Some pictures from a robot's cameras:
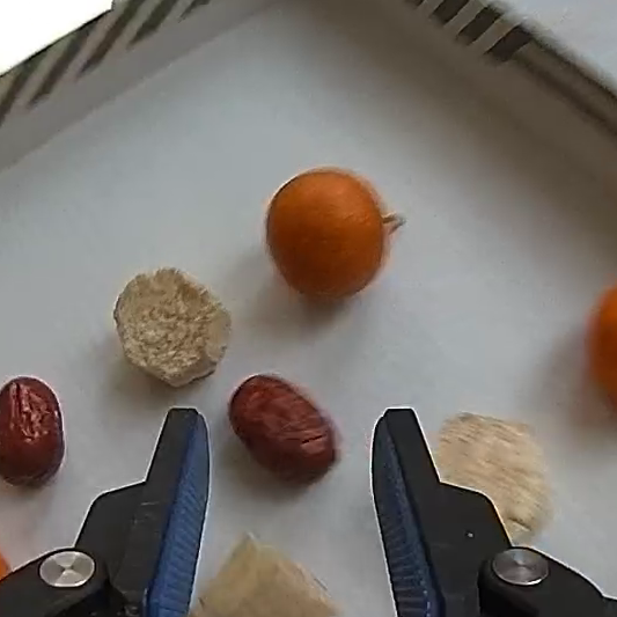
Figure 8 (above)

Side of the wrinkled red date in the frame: left.
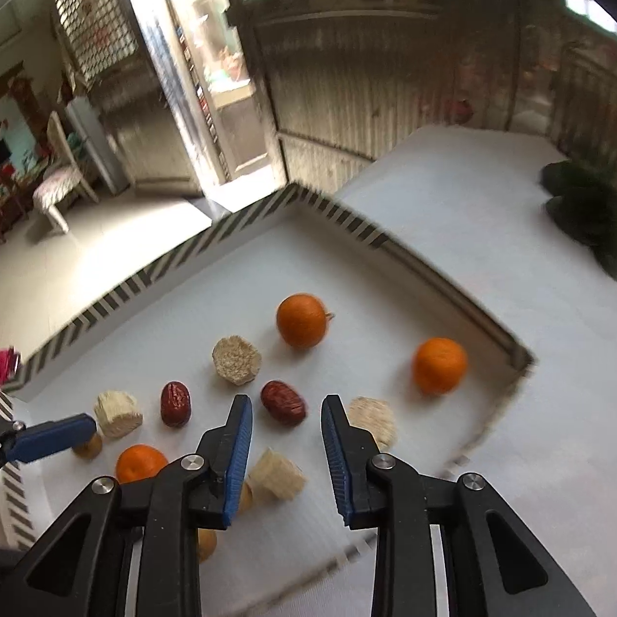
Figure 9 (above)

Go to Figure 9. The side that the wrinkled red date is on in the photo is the left.
